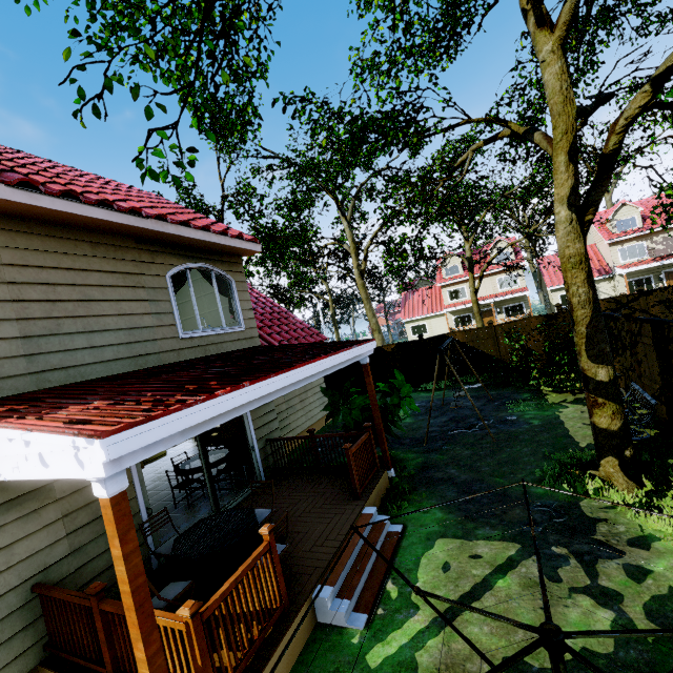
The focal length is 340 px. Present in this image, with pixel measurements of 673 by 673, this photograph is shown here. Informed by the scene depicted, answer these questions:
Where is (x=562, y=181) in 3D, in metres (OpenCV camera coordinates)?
(3.53, -2.43, 5.27)

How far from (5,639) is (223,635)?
9.47ft

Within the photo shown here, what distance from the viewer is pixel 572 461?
657cm

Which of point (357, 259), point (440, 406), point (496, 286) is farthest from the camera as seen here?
point (357, 259)

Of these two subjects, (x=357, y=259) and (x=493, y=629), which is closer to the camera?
(x=493, y=629)

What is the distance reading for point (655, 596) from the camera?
11.8ft

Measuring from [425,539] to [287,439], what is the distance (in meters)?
3.96

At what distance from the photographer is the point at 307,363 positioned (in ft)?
15.9

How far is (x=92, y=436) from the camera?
2.31 m

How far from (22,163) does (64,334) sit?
11.8 feet

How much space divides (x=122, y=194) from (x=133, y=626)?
7.78m

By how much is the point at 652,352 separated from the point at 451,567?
6.39m

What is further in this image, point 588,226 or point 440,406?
point 440,406

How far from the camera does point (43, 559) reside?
431 cm

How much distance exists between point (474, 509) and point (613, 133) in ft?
20.4

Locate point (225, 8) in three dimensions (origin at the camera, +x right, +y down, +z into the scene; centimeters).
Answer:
(-337, -996, 1023)

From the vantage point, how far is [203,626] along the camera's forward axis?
121 inches

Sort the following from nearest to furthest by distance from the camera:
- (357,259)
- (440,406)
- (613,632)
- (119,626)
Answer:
(613,632), (119,626), (440,406), (357,259)

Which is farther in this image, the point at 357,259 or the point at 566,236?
the point at 357,259

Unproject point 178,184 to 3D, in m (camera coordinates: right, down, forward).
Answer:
(-2.56, -2.46, 5.45)

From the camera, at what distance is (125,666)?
12.3 feet

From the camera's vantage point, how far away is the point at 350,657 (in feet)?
12.1

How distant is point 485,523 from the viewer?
17.7ft
